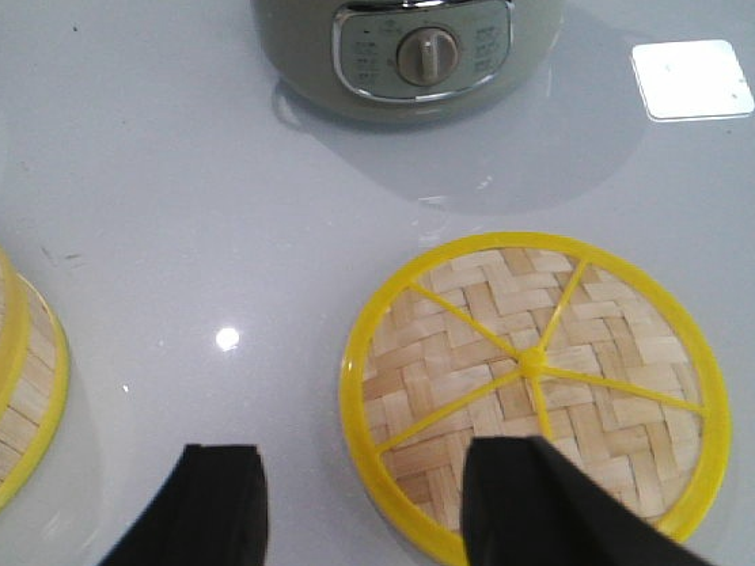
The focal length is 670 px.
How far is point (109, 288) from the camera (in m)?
0.473
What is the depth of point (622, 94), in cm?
53.1
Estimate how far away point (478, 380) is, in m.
0.376
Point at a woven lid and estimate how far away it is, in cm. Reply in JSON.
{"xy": [503, 334], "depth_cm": 38.9}
